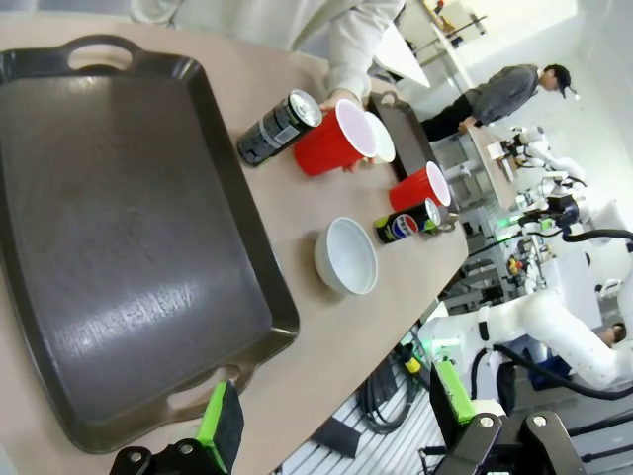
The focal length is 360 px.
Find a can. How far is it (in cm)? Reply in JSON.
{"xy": [298, 114], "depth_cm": 39.8}
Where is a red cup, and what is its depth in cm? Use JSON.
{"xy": [343, 139], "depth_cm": 50.7}
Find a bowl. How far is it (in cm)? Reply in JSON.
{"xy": [346, 259], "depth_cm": 55.1}
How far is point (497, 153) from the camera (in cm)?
244.9
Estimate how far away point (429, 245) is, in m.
0.892
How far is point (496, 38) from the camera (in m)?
3.090
